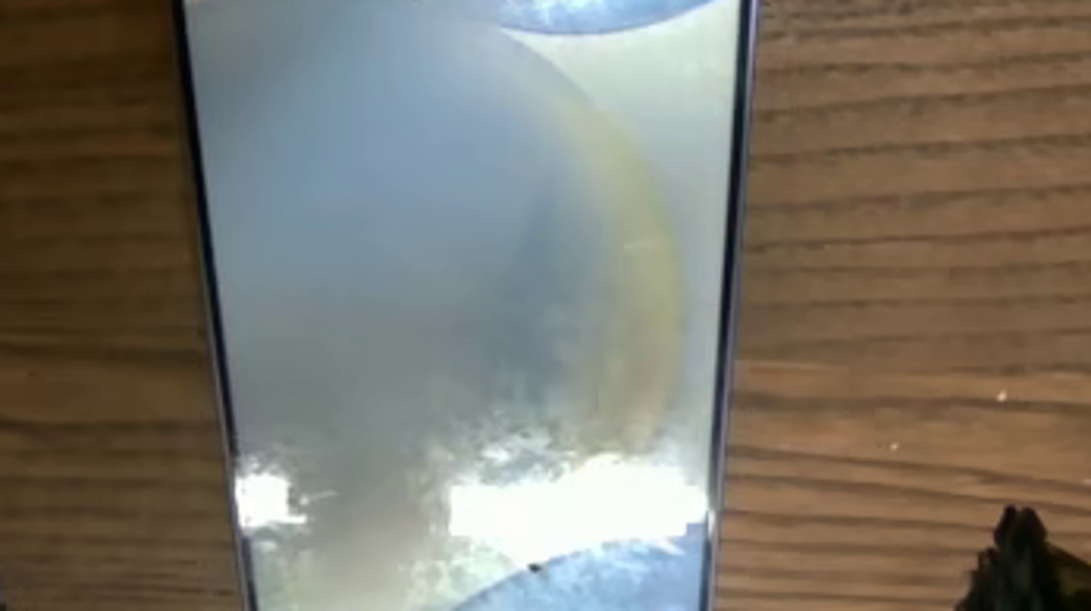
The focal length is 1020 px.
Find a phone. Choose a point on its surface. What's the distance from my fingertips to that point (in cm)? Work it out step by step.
Where the fingertips would meet: pixel (490, 585), depth ≈ 9.5 cm
Phone: pixel (468, 14), depth ≈ 13.9 cm
Ahead = object depth − fingertip depth = 13.9 − 9.5 = 4.4 cm
Right of the fingertips ≈ -0.3 cm
Down from the fingertips ≈ -6.2 cm
Distance = √(ahead² + right² + down²) = √(4.4² + (-0.3)² + (-6.2)²) = 7.6 cm
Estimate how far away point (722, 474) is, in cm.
16.9
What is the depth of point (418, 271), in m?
0.152
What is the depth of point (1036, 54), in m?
0.149
